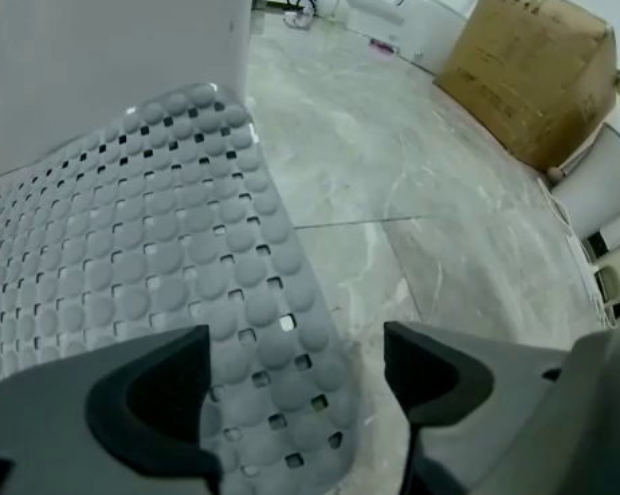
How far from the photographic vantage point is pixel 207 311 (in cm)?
12.1

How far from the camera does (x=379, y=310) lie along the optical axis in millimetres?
155

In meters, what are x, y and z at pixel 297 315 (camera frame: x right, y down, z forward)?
(-0.008, 0.046, 0.133)

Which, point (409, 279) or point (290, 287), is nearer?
point (290, 287)

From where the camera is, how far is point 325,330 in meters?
0.13

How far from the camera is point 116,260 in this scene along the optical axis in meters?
0.12

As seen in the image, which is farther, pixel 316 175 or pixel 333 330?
pixel 316 175

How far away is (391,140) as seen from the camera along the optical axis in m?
0.29

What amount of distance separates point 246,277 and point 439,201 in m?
0.26

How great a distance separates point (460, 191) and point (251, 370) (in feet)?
1.17

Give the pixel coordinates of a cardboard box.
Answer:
[532,66]

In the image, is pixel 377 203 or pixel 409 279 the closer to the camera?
pixel 409 279

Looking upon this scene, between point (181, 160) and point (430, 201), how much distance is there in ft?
0.94

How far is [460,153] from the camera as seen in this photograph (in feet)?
1.16

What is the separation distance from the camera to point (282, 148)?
0.727 ft

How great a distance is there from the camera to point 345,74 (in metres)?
0.43

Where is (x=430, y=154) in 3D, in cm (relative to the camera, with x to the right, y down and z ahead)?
(21.0, -15.8, 30.3)
